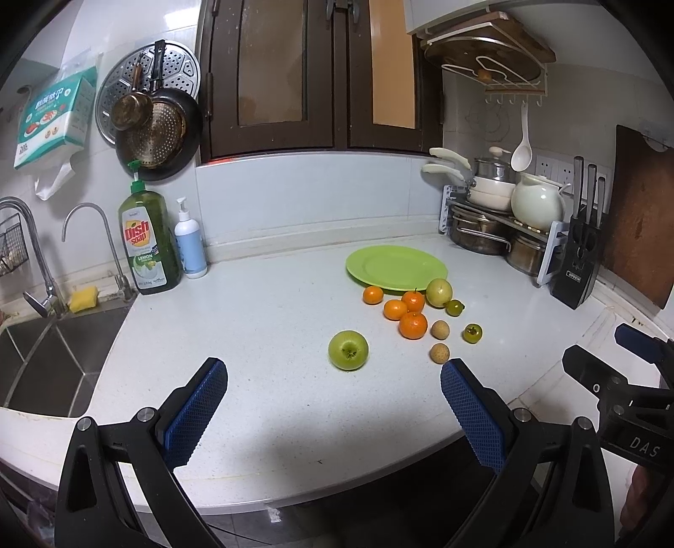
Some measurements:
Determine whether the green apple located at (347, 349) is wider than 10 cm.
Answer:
nope
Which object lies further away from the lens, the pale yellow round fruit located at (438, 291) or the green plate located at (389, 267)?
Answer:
The green plate sits farther back.
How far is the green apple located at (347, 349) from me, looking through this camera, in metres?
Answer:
It's 0.30 m away.
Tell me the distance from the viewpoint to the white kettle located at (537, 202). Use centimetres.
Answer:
The camera is 44 cm from the white kettle located at (537, 202).
